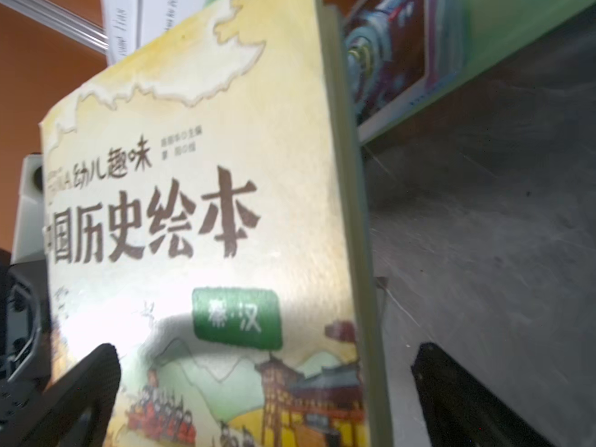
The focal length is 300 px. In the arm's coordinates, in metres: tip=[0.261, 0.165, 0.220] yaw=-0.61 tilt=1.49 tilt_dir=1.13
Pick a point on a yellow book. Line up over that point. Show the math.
Yellow book: pixel (207, 230)
Spot straight below the gripper: (268, 360)
Offset right in the picture: about 0.023 m (measured parallel to the ground, though from here the point appears left of the landing spot)
Offset up in the picture: about 0.018 m
Picture right, in the arm's axes = (cos(yaw), sin(yaw)) = (cos(-0.61), sin(-0.61)) = (0.820, -0.573)
Picture up, in the arm's axes = (-sin(yaw), cos(yaw)) = (0.573, 0.820)
Move = offset right * picture right + offset up * picture up = 0.023 * (0.820, -0.573) + 0.018 * (0.573, 0.820) = (0.029, 0.002) m
Target = tip + move = (0.261, 0.165) + (0.029, 0.002) = (0.290, 0.167) m
Length of the move = sqrt(0.029^2 + 0.002^2) = 0.029 m
Lined up before moving (within 0.02 m)? 0.029 >= 0.02, so no
